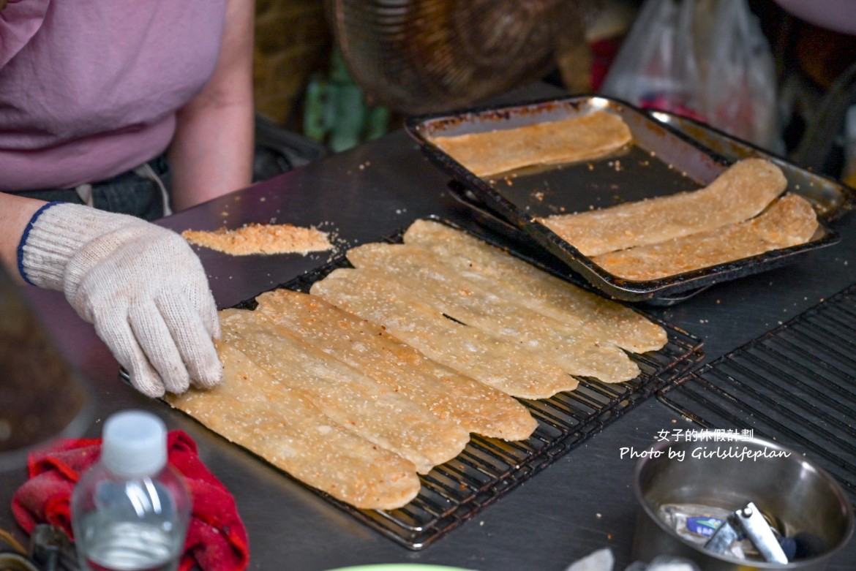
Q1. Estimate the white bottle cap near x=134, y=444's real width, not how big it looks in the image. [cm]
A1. About 3.9 centimetres across.

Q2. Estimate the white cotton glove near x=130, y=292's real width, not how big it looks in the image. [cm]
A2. About 9.7 centimetres across.

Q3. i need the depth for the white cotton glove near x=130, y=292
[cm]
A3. 106.3 centimetres or so.

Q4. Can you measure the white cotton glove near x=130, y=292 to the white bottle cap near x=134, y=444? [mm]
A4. It's about 271 millimetres.

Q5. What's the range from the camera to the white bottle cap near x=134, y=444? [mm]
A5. The white bottle cap near x=134, y=444 sits about 813 millimetres away.

